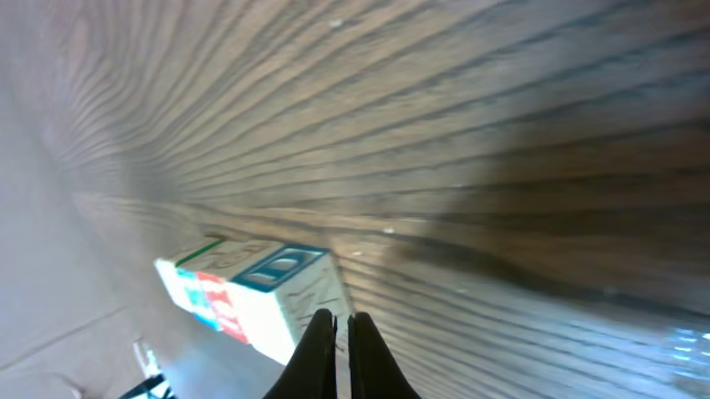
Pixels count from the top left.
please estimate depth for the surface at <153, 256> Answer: Around 33.3 centimetres
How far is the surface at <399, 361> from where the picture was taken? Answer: Around 13.1 centimetres
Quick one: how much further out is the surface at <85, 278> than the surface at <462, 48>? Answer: Around 53.2 centimetres
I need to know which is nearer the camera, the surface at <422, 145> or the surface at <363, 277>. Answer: The surface at <422, 145>
